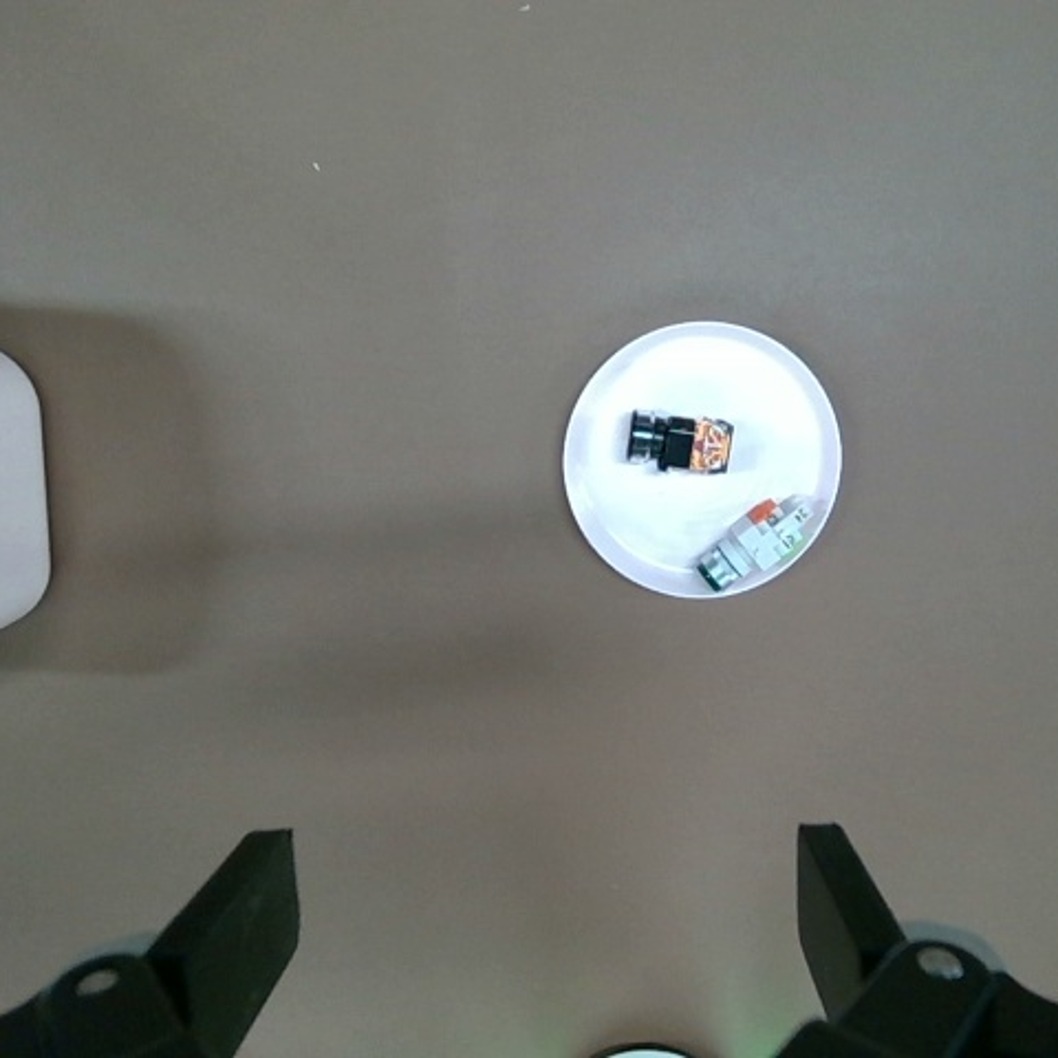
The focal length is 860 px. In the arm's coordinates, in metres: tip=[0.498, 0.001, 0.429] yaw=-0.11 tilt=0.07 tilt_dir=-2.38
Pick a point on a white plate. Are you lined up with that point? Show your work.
White plate: pixel (649, 519)
Where the gripper would land: (609, 511)
Gap right in the image ≈ 0.027 m
Gap up in the image ≈ -0.005 m
Image right, in the arm's axes = (cos(yaw), sin(yaw)) = (cos(-0.11), sin(-0.11)) = (0.994, -0.110)
Image up, in the arm's axes = (-sin(yaw), cos(yaw)) = (0.110, 0.994)
Move = gap right × image right + gap up × image up = 0.027 × (0.994, -0.110) + (-0.005) × (0.110, 0.994) = (0.026, -0.008) m
Target = tip + move = (0.498, 0.001) + (0.026, -0.008) = (0.524, -0.007) m
Distance to move = √(0.026² + (-0.008)²) = 0.027 m
Lined up (within 0.02 m)? 0.027 ≥ 0.02, so no
